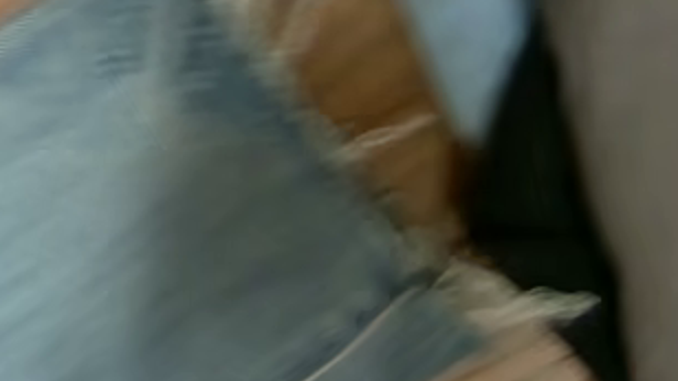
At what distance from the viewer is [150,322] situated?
0.578ft

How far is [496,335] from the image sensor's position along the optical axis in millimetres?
183

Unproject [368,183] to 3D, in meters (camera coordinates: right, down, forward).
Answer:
(0.006, -0.001, 0.171)

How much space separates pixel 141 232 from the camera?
17.0 centimetres

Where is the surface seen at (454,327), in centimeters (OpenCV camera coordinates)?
(2.8, 3.4, 18.2)

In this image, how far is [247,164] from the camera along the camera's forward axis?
0.17m

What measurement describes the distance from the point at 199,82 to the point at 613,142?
3.51 inches

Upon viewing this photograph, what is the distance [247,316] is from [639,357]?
0.308ft

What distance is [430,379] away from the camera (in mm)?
185

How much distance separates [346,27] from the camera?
0.532ft

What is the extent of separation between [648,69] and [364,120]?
5.7 centimetres

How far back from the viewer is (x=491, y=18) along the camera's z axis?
0.524 feet

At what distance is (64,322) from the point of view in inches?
6.87

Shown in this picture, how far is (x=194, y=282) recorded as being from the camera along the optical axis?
0.572ft

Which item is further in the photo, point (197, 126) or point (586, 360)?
point (586, 360)

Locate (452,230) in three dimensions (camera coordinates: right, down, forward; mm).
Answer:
(26, 10, 175)

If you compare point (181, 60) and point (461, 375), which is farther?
point (461, 375)

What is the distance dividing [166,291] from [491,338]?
0.271ft

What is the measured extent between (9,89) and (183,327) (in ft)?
0.23

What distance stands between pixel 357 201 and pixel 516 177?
0.117 ft
